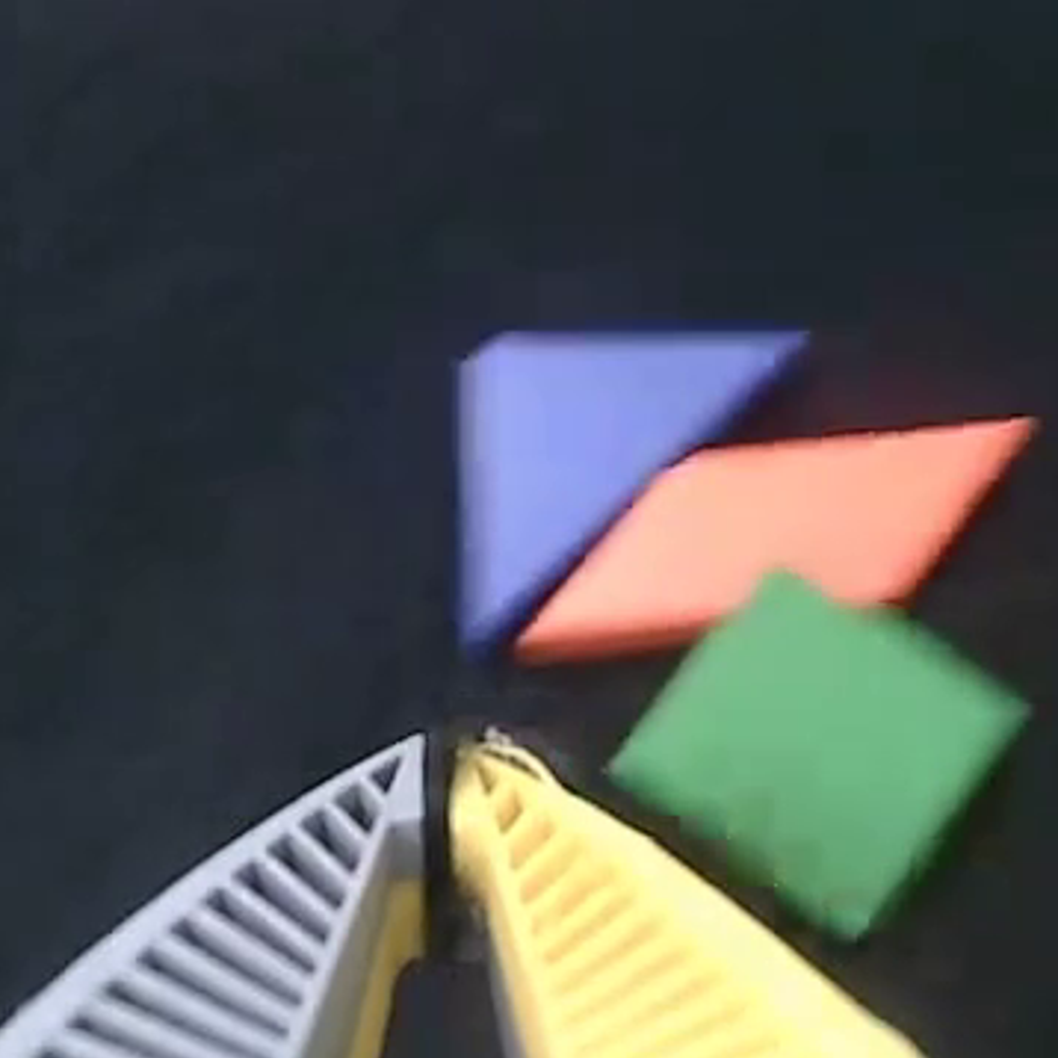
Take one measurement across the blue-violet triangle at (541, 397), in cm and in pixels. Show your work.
Actual span ≈ 3.1 cm
Endpoints: (488, 341), (635, 495)
Span in the image = √((635 − 488)² + (495 − 341)²) = 213 px
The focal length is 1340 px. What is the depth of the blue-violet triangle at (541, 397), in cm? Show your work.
Depth = focal length × actual span ÷ span in the image = 1340 × 3.1 ÷ 213 = 19.5 cm
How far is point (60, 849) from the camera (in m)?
0.171
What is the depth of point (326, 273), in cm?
20.4
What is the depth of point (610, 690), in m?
0.176
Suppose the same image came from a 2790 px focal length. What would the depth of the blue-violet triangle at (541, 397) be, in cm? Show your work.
Depth = focal length × actual span ÷ span in the image = 2790 × 3.1 ÷ 213 = 40.6 cm
